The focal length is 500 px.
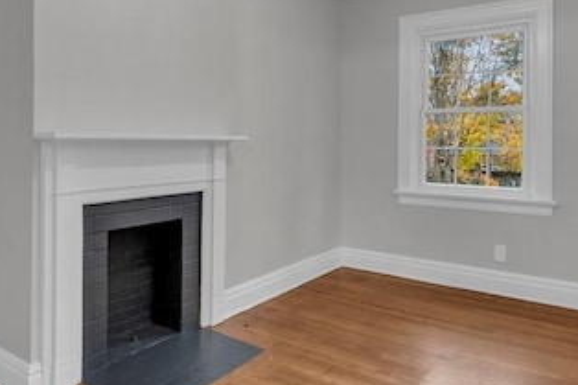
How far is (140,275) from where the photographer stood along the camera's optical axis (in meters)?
3.05

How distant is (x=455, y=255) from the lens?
4059 mm

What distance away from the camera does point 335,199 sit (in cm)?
454

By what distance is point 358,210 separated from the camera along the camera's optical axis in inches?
178

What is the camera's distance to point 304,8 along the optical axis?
395cm

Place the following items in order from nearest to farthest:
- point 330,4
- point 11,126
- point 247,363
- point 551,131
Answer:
point 11,126 < point 247,363 < point 551,131 < point 330,4

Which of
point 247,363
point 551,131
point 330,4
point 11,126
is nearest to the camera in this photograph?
point 11,126

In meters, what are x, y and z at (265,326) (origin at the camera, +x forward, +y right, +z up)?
(3.20, -0.15, -0.80)

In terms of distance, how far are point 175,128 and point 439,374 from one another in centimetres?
189

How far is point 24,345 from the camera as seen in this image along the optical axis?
2295 millimetres

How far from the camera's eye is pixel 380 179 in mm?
4383

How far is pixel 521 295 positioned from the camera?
3813 millimetres

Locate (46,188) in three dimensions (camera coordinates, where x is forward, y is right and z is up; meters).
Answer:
(2.20, -1.07, 0.03)

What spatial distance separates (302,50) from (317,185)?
3.67ft

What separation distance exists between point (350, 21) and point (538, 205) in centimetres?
215

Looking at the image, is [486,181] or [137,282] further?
[486,181]

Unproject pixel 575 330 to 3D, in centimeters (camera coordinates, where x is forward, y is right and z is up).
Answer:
(324, 173, -81)

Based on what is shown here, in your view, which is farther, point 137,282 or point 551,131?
point 551,131

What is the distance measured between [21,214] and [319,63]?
8.87ft

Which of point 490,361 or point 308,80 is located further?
point 308,80

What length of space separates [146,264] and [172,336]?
0.44 metres

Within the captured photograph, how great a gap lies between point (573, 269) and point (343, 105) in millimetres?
2159

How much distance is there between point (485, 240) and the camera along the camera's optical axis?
393 centimetres
